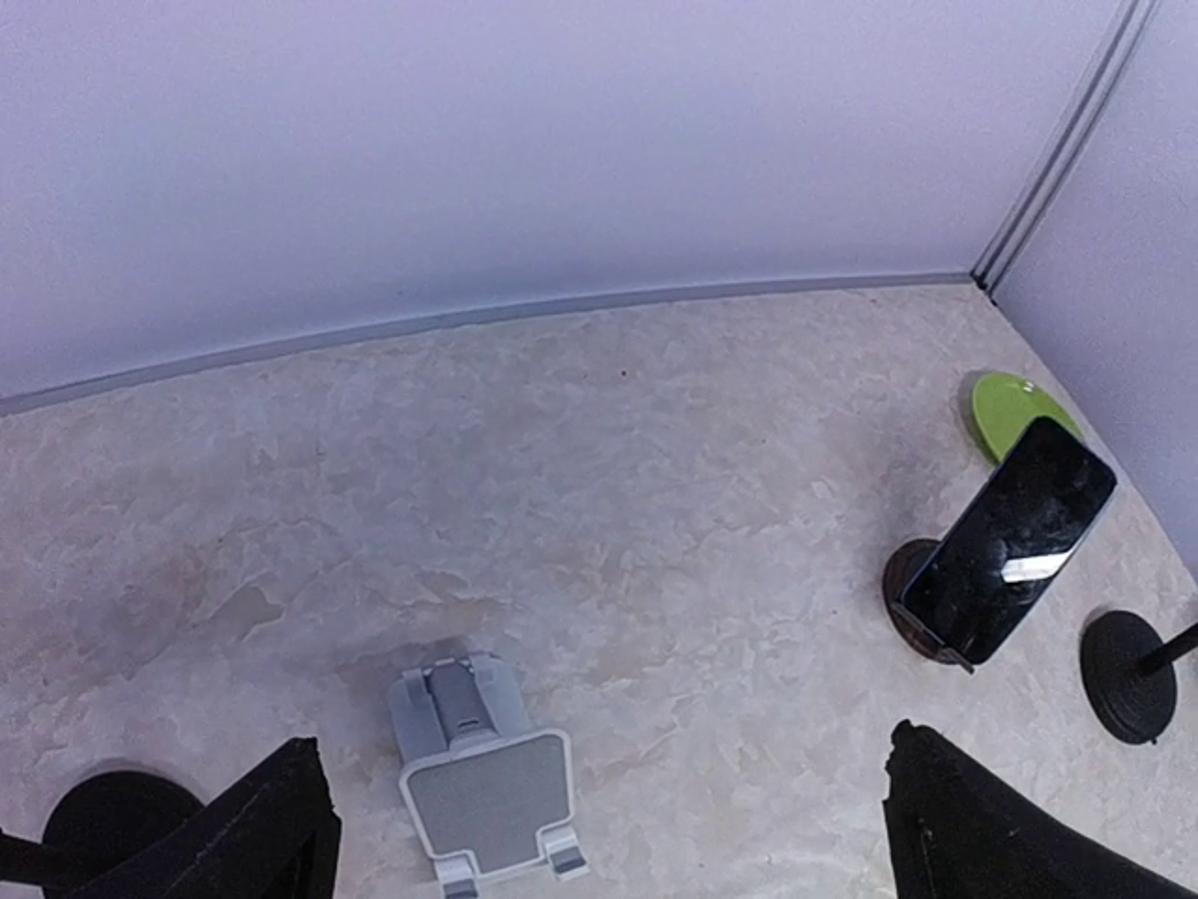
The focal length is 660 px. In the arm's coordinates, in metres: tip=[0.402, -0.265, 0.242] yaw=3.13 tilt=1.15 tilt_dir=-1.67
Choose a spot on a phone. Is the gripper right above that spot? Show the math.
Phone: at (1037, 506)
Going straight down, the gripper lands at: (519, 862)
Error right in the image ~ 0.280 m
Error up in the image ~ 0.159 m
Image right, in the arm's axes = (cos(yaw), sin(yaw)) = (cos(3.13), sin(3.13)) = (-1.000, 0.012)
Image up, in the arm's axes = (-sin(yaw), cos(yaw)) = (-0.012, -1.000)
Move = error right * image right + error up * image up = 0.280 * (-1.000, 0.012) + 0.159 * (-0.012, -1.000) = (-0.282, -0.156) m
Goal = tip + move = (0.402, -0.265) + (-0.282, -0.156) = (0.120, -0.421) m
Length of the move = sqrt((-0.282)**2 + (-0.156)**2) = 0.322 m
Lined up (within 0.02 m)? 0.322 >= 0.02, so no
